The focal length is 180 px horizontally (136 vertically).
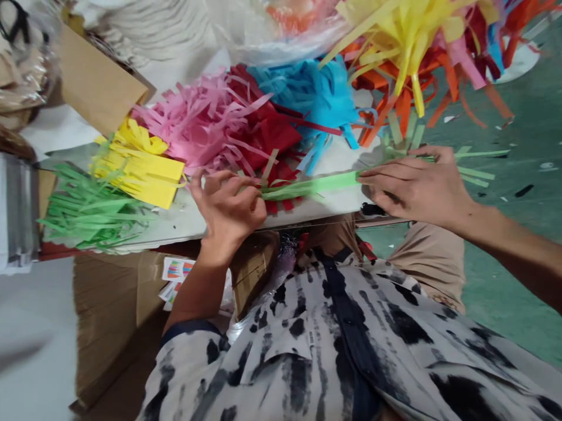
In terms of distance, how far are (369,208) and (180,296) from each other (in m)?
0.36

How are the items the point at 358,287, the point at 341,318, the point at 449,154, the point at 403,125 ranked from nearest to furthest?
the point at 449,154 < the point at 341,318 < the point at 403,125 < the point at 358,287

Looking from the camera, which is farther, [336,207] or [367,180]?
[336,207]

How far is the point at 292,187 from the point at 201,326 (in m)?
0.33

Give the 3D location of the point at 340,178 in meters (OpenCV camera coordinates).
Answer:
(0.101, -0.072, 0.317)

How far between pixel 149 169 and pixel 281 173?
251 mm

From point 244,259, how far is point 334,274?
10.19 inches

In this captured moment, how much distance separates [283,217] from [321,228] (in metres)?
0.29

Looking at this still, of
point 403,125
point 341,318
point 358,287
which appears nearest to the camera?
point 341,318

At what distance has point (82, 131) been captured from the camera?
0.40m

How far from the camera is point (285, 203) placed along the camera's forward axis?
0.33 m

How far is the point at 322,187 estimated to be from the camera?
1.053 ft

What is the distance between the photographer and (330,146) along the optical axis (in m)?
0.32

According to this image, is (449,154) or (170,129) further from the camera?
(170,129)

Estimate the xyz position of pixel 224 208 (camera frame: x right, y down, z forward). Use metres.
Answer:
(-0.073, -0.003, 0.236)

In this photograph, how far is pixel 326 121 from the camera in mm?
305

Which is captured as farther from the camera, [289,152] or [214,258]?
[289,152]

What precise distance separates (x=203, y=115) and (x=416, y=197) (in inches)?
13.64

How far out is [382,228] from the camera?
1.10 metres

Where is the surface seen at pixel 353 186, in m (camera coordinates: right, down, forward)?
(0.123, -0.054, 0.318)

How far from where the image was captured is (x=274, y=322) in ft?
1.00

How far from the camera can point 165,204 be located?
350 mm

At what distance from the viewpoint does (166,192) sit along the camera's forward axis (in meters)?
0.34
